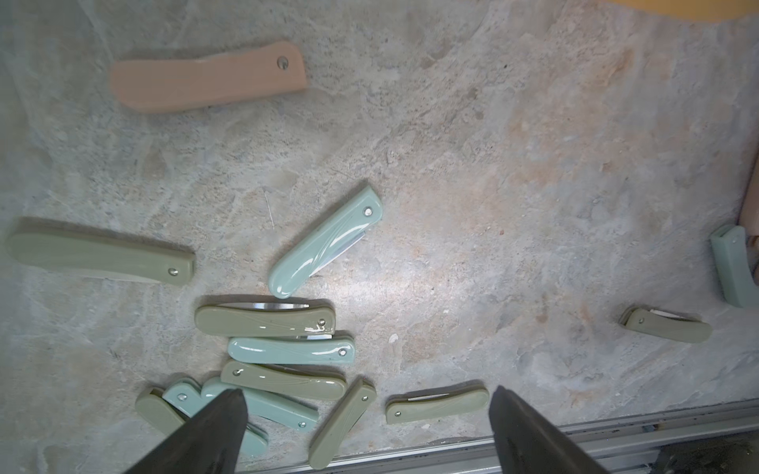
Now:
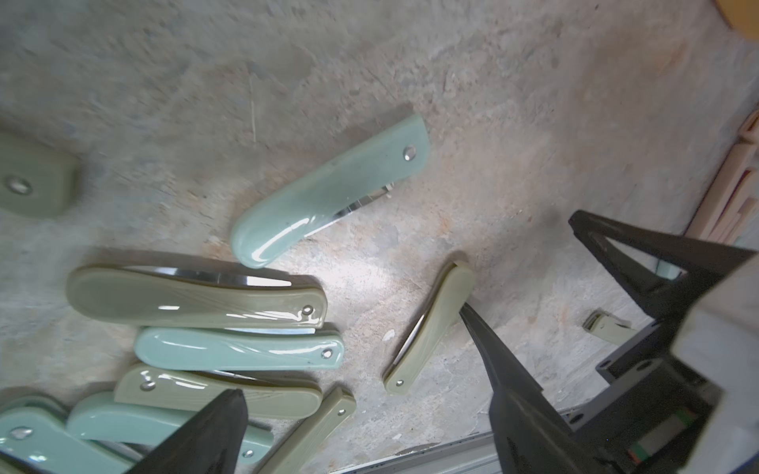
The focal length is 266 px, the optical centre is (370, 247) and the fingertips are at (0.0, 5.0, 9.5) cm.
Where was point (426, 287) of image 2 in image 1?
[415, 299]
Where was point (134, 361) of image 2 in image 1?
[229, 358]
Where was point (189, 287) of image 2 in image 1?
[250, 313]
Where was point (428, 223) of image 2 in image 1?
[402, 251]
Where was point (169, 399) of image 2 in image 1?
[248, 381]
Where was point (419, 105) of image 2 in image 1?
[372, 177]
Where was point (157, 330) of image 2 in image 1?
[236, 339]
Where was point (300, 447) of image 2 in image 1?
[337, 424]
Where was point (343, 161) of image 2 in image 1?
[324, 226]
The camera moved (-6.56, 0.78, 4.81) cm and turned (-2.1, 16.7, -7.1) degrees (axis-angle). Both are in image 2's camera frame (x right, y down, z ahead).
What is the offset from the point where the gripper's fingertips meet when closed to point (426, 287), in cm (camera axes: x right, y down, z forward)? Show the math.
In image 1: (415, 299)
Lens distortion: small
Corrected for the turn = (415, 299) rotated by (2.1, -16.7, 7.1) degrees = (331, 289)
Disparity in x = 331 - 426 = -95 px
Pixels from centre = 331 - 370 = -39 px
Depth = (focal length * move right - pixels from centre * move ahead) / disparity = (266 * (-6.56) - (-39) * 4.81) / (-95) = (-1744.96 - (-187.59)) / (-95) = -1557.37 / (-95) = 16.4 cm
Right of the camera ≈ 3.4 cm
Down from the camera ≈ 2.3 cm
From the fingertips = (right, down, depth) - fingertips = (3.4, 2.3, 16.4) - (0.0, 5.0, 9.5) = (3.4, -2.7, 6.9) cm
Would the fingertips close on that exact spot? no
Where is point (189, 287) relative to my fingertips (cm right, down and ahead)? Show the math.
In image 1: (250, 313)
Lens distortion: small
Corrected for the turn = (250, 313) rotated by (2.1, -16.7, 7.1) degrees = (132, 292)
Disparity in x = 132 - 189 = -57 px
Pixels from centre = 132 - 370 = -238 px
Depth = (focal length * move right - pixels from centre * move ahead) / disparity = (266 * (-6.56) - (-238) * 4.81) / (-57) = (-1744.96 - (-1144.78)) / (-57) = -600.18 / (-57) = 10.5 cm
Right of the camera = (x - centre x) * depth / focal length = (189 - 370) * 10.5 / 266 = -7.1 cm
Down from the camera = (y - centre y) * depth / focal length = (287 - 247) * 10.5 / 266 = 1.6 cm
From the fingertips = (right, down, depth) - fingertips = (-7.1, 1.6, 10.5) - (0.0, 5.0, 9.5) = (-7.1, -3.4, 1.0) cm
Would the fingertips close on that exact spot? no
